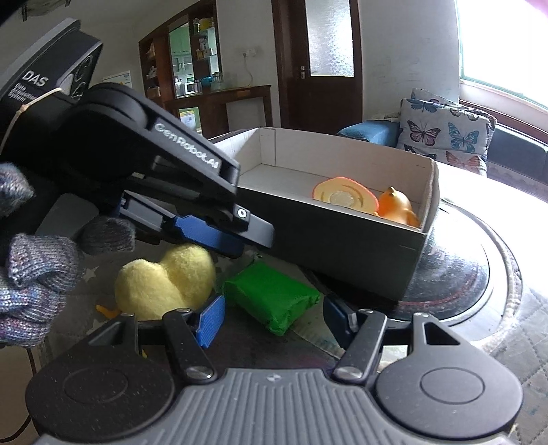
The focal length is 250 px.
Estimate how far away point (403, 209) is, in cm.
21.3
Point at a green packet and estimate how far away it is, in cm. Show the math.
Pixel: (274, 299)
Edge pixels: (252, 316), (284, 274)
Size in the image = sqrt((284 - 252)**2 + (316 - 274)**2) = 53 px
True size ~ 3.9 cm
Depth = focal length * true size / size in the image = 250 * 3.9 / 53 = 18.4 cm
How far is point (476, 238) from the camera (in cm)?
24.7
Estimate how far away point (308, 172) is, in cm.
39.0
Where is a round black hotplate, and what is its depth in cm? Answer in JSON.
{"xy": [449, 280], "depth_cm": 20.2}
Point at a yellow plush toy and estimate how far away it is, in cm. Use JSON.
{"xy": [149, 289], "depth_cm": 14.8}
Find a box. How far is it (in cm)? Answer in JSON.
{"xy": [370, 252], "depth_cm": 17.8}
